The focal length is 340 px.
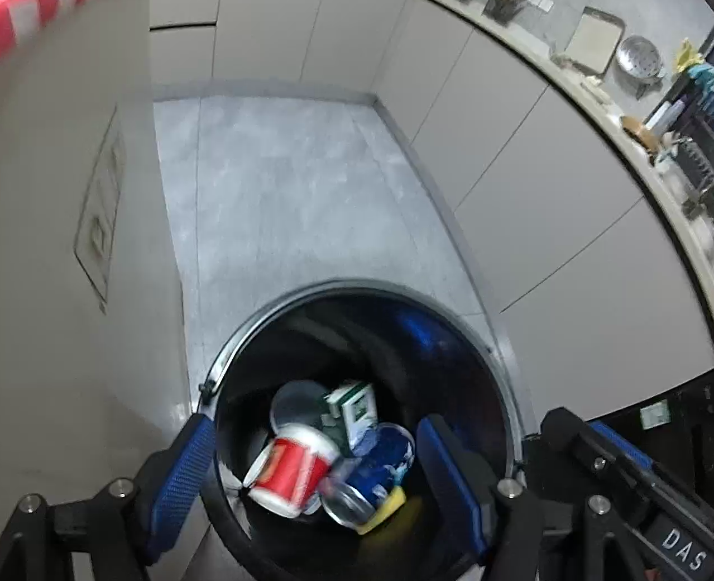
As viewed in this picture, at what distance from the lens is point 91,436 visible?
146 millimetres

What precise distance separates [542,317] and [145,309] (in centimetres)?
105.5

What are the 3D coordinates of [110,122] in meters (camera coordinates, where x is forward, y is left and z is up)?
(0.216, 0.207, 0.158)

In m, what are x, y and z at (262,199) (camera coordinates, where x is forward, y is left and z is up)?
(1.165, 0.332, 0.332)

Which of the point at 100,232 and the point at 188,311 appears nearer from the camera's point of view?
the point at 100,232

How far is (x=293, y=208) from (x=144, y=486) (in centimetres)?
119.0

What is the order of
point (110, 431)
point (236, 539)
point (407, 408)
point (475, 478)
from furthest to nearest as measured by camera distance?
point (407, 408) > point (110, 431) > point (236, 539) > point (475, 478)

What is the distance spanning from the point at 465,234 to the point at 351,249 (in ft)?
1.54

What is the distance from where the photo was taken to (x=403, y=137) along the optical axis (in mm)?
1560

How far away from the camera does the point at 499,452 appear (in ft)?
0.81

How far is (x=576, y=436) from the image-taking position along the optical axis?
125 mm

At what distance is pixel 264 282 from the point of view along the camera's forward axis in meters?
1.00

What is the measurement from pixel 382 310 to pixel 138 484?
236 mm

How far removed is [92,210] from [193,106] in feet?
5.06

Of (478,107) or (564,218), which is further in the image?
(478,107)

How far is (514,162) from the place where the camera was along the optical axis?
0.99 m

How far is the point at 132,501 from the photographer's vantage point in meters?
0.06

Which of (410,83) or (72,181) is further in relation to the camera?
(410,83)

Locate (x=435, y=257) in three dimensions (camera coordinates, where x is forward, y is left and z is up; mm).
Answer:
(1296, -305, 129)

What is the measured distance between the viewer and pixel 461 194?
4.153ft

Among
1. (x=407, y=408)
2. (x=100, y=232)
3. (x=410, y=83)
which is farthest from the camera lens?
(x=410, y=83)

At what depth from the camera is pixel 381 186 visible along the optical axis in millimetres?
1403

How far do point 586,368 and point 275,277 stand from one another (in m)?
0.98
